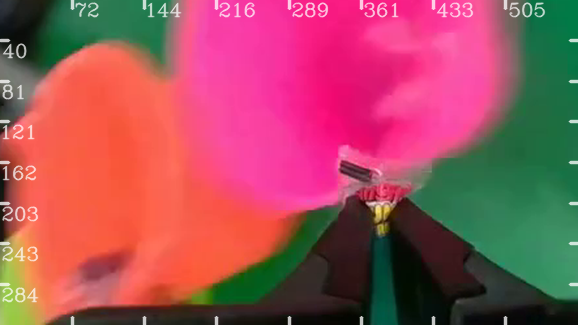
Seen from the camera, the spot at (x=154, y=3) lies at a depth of 18.2 inches.
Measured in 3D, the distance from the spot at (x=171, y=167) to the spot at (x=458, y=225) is 6.3 inches.
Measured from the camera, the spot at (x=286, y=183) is 7.7 inches away.
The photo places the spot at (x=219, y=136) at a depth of 8.3 inches.
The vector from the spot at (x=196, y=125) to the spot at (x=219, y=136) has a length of 0.5 inches.
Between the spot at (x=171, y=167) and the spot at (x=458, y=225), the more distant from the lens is the spot at (x=458, y=225).
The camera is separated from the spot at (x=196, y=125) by 8.2 inches.
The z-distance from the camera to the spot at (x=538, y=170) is 8.2 inches.
